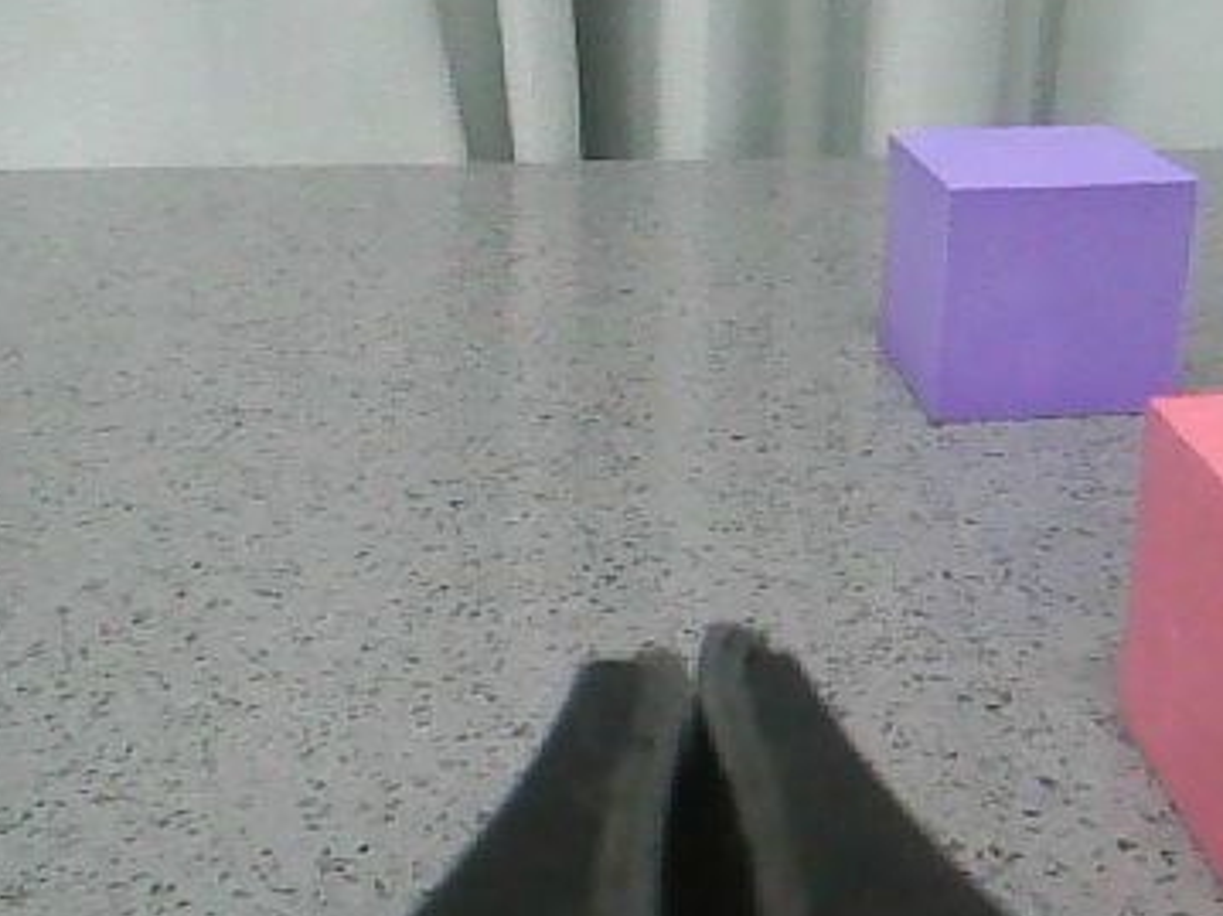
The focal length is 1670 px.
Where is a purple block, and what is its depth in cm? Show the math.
Pixel: (1033, 297)
Endpoints: (884, 272), (1187, 272)
Span in pixels = 1187 - 884 = 303 px
Real span ≈ 7.9 cm
Depth = focal length * real span / span in pixels = 1670 * 7.9 / 303 = 43.5 cm
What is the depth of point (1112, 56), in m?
0.680
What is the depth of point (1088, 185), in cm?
39.2
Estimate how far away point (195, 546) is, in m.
0.349
